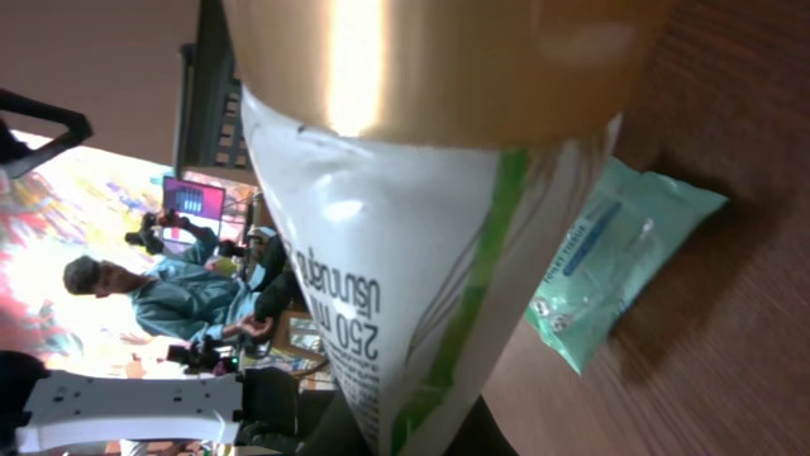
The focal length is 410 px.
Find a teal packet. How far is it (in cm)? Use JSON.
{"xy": [646, 209], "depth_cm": 21.6}
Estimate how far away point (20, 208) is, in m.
2.22
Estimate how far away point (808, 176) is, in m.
0.18
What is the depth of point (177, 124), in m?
0.42
